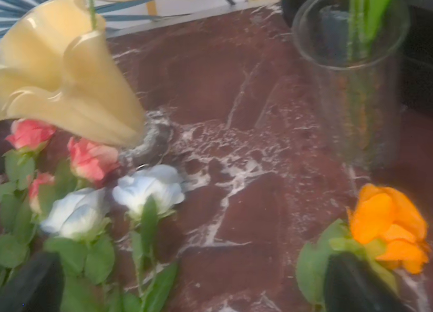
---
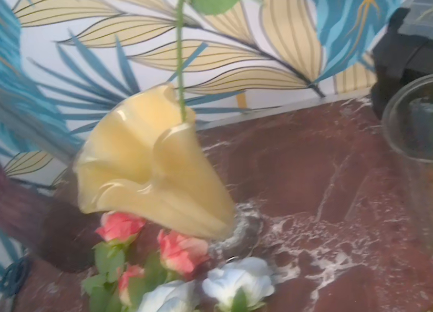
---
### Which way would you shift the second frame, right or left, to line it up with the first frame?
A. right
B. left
B

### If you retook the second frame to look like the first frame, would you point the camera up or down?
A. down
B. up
A

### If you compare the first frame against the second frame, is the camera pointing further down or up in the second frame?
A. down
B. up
B

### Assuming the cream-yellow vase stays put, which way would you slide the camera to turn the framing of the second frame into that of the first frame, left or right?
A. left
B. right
B

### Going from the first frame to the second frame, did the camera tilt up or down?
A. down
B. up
B

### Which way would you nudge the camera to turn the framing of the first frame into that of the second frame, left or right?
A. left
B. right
A

